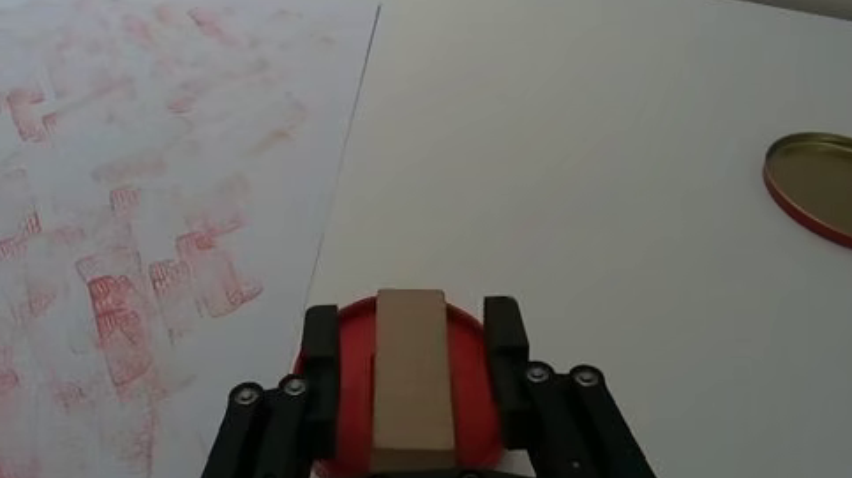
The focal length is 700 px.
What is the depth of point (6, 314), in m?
0.214
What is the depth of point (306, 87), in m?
0.319
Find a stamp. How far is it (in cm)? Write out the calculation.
Pixel: (411, 380)
Endpoints: (374, 380), (450, 380)
Apparent size = 450 - 374 = 76 px
Physical size: about 1.6 cm
Depth = focal length * physical size / apparent size = 700 * 1.6 / 76 = 14.7 cm
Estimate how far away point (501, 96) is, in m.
0.323
